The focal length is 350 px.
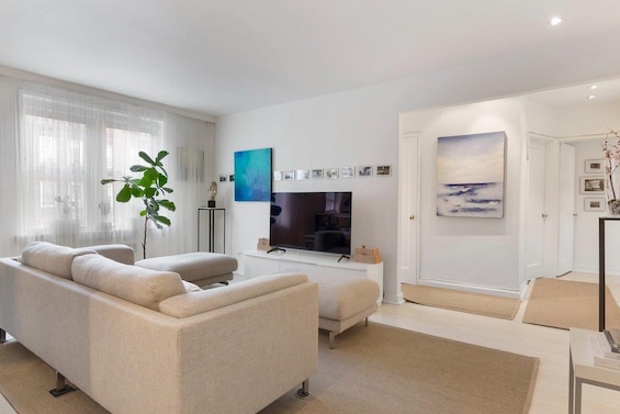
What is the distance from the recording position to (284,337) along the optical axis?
1.87 meters

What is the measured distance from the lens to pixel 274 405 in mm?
2013

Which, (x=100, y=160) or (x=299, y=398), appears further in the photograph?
(x=100, y=160)

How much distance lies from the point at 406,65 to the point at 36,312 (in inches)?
146

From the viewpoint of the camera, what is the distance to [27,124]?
3864mm

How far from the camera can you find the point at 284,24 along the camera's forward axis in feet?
9.00

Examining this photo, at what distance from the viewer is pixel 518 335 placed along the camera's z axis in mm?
3177

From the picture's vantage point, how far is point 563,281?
5253 mm

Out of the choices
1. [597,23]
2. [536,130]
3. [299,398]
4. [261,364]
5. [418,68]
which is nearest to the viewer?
[261,364]

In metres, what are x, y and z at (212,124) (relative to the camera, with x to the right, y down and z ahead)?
(-1.67, -1.40, 5.95)

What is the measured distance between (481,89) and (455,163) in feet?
4.92

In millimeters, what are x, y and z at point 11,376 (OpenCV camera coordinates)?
(-1957, 1108, 2292)

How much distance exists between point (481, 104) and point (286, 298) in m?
4.13

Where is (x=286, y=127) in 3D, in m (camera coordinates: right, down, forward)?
(-0.33, -1.14, 5.03)

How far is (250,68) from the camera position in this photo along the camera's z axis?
368 centimetres

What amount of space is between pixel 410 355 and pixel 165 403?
76.0 inches

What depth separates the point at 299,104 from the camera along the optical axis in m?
4.89

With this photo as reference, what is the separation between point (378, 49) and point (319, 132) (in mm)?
1632

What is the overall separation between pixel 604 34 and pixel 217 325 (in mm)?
3696

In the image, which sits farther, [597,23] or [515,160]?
[515,160]

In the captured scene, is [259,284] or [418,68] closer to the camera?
[259,284]

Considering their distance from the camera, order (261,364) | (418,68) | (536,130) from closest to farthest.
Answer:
(261,364)
(418,68)
(536,130)

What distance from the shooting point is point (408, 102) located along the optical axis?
394 cm
